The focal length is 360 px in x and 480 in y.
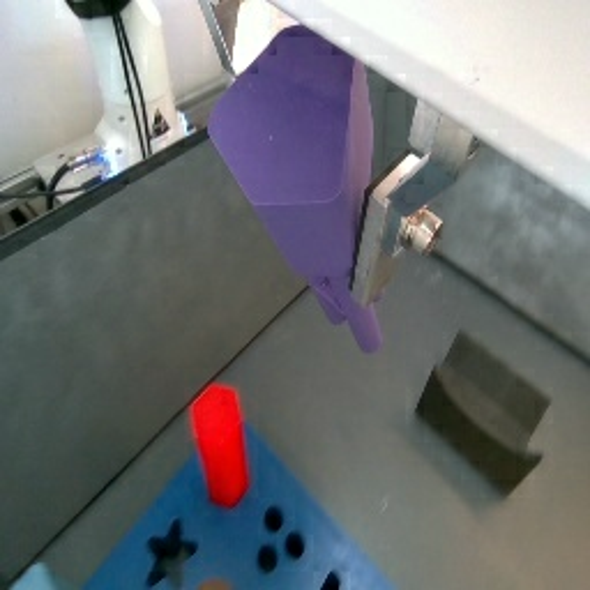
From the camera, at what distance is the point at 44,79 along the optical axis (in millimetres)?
693

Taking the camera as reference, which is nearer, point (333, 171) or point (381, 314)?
point (333, 171)

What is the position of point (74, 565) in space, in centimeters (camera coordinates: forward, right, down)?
(36.1, -21.5, 20.3)

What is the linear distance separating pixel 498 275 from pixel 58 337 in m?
0.605

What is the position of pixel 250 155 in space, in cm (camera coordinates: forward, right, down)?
(12.2, -1.3, -3.6)

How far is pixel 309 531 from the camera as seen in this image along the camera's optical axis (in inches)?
13.28

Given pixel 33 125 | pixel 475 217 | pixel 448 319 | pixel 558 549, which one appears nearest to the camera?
pixel 558 549

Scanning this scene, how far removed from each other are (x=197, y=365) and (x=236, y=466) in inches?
6.72

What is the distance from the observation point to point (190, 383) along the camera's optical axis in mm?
455

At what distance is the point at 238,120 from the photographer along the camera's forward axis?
12.5 centimetres

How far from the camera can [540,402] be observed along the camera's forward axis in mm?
437

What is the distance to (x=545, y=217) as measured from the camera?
1.769ft

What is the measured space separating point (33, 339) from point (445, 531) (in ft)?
1.507

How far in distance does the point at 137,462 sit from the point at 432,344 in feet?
1.336

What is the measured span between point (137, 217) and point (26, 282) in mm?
123

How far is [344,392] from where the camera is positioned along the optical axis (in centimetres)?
47.4

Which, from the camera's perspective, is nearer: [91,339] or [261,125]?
[261,125]

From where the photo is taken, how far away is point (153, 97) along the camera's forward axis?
1.840 ft

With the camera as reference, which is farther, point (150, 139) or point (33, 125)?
point (33, 125)

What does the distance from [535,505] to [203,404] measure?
1.255ft

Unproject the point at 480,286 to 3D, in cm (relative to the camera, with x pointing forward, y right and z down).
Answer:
(58.0, 31.1, -1.3)

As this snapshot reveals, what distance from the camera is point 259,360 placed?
49.6 cm

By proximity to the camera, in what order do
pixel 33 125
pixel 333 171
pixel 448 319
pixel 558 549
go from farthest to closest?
pixel 33 125, pixel 448 319, pixel 558 549, pixel 333 171
